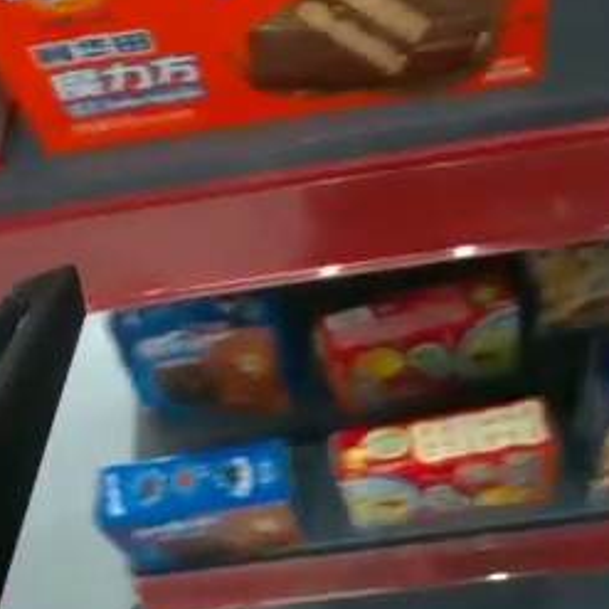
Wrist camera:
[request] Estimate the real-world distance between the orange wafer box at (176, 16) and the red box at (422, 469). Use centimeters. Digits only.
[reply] 39.6
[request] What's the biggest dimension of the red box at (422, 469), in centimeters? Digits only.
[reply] 15.8
